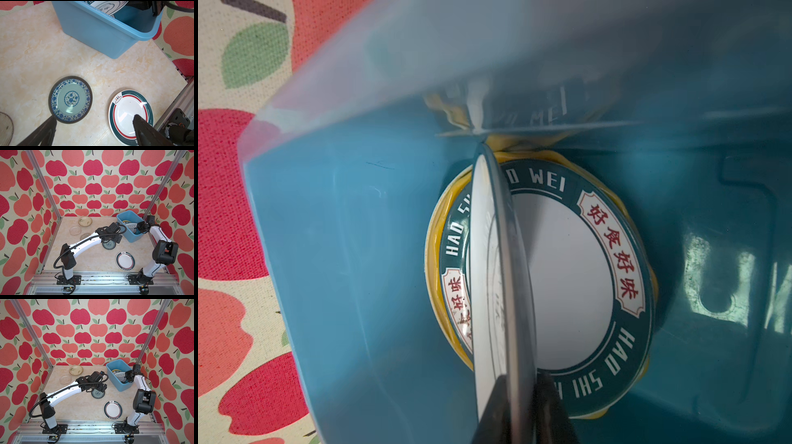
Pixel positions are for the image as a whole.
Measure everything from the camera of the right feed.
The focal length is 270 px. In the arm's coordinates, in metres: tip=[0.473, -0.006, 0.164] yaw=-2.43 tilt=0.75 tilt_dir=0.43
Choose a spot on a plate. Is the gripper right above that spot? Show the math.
Plate: at (482, 274)
Where the gripper would land: (629, 285)
Gap right in the picture ≈ -0.060 m
Gap up in the picture ≈ 0.011 m
Picture right, in the arm's axes = (cos(yaw), sin(yaw)) = (cos(-2.43), sin(-2.43)) = (-0.757, -0.653)
Picture up, in the arm's axes = (-sin(yaw), cos(yaw)) = (0.653, -0.757)
Move = gap right × picture right + gap up × picture up = -0.060 × (-0.757, -0.653) + 0.011 × (0.653, -0.757) = (0.053, 0.031) m
Target = tip + move = (0.473, -0.006) + (0.053, 0.031) = (0.526, 0.025) m
Distance to move = √(0.053² + 0.031²) = 0.061 m
Lined up (within 0.02 m)? 0.061 ≥ 0.02, so no
